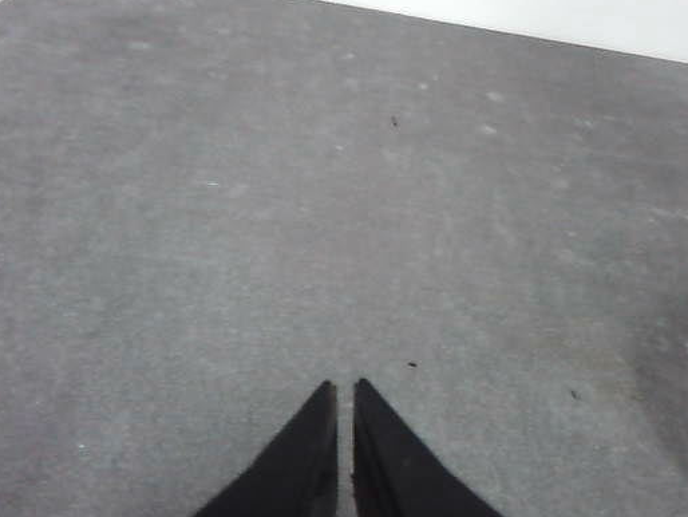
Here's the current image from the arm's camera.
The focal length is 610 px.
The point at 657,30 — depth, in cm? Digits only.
67.7

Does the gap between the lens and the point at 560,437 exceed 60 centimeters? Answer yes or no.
No.

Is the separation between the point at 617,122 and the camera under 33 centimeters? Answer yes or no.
No.

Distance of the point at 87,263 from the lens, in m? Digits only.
0.286

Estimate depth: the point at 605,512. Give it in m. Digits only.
0.225

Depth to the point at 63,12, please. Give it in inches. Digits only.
20.6

